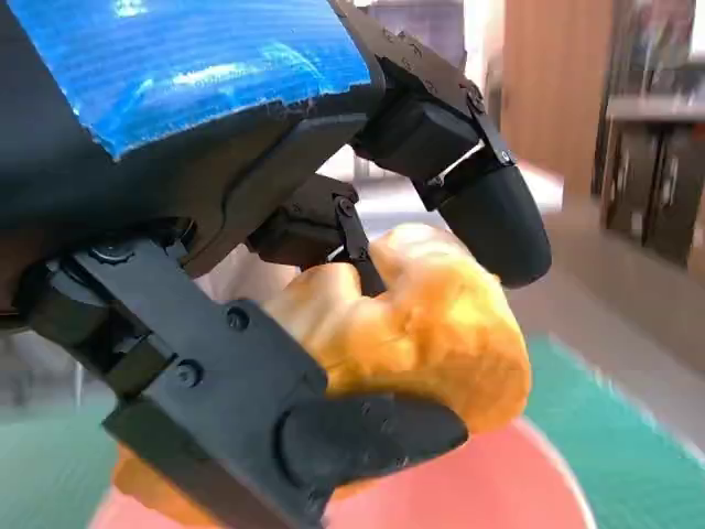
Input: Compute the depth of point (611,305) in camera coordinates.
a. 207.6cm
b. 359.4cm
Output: a. 207.6cm
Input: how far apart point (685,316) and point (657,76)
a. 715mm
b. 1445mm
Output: b. 1445mm
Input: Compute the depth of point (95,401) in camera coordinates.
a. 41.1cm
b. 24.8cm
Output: a. 41.1cm
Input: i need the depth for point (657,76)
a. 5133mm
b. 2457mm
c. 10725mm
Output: b. 2457mm
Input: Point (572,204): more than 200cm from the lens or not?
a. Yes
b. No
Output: a. Yes
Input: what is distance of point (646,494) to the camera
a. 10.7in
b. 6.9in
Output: a. 10.7in
